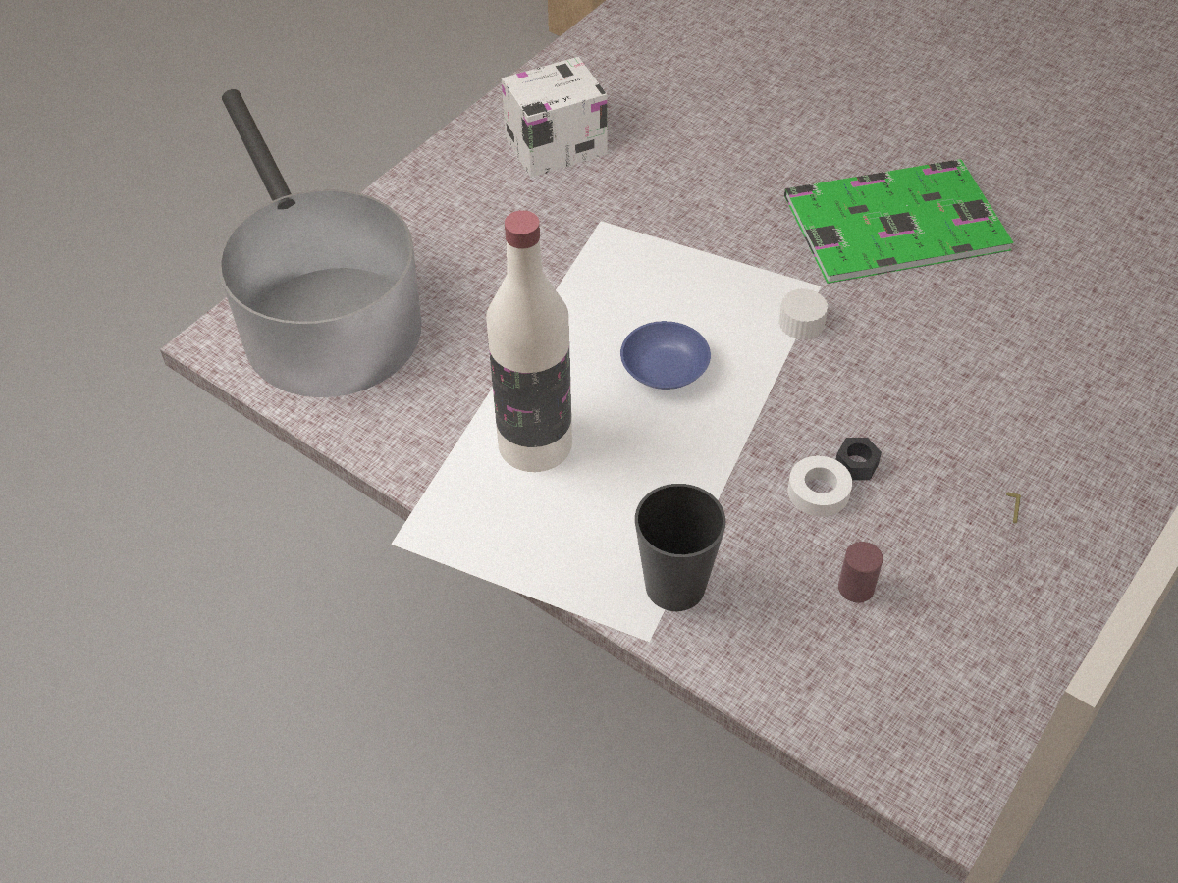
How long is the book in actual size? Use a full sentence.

The length of the book is about 0.23 m.

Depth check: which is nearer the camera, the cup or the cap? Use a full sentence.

For the cup versus the cap, closer to the camera is the cup.

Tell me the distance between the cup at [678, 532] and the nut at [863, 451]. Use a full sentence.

The Euclidean distance from the cup at [678, 532] to the nut at [863, 451] measures 0.23 m.

